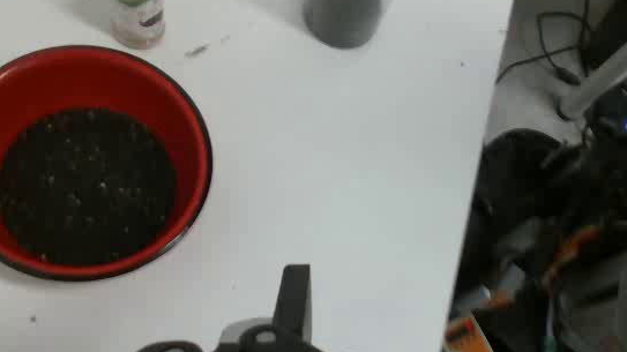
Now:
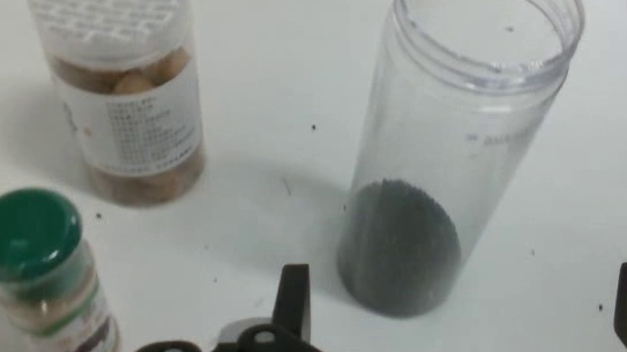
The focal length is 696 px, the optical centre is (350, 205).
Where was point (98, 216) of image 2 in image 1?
out of view
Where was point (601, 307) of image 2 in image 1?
[461, 66]
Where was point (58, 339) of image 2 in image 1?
[138, 10]
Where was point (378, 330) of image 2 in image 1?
[321, 54]
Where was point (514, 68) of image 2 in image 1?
out of view
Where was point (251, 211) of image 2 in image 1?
out of view
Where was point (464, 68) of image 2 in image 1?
out of view
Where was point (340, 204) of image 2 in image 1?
out of view
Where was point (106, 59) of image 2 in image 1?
out of view
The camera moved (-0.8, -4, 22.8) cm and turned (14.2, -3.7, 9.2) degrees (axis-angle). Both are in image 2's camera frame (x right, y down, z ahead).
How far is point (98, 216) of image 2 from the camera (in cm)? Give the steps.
In image 1: out of view, so can't triangulate
Estimated depth ~ 36.6 cm
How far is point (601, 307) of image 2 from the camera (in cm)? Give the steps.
In image 1: (461, 66)
Lens distortion: small
Without the rotation = (461, 66) rotated by (-14.2, 3.7, -9.2) degrees = (495, 220)
Disparity in x = 495 - 601 = -106 px
Pixels from centre = 495 - 350 = 145 px
Depth = (focal length * move right - pixels from centre * move ahead) / disparity = (696 * (-0.8) - 145 * 22.8) / (-106) = (-556.8 - 3306) / (-106) = -3862.8 / (-106) = 36.4 cm
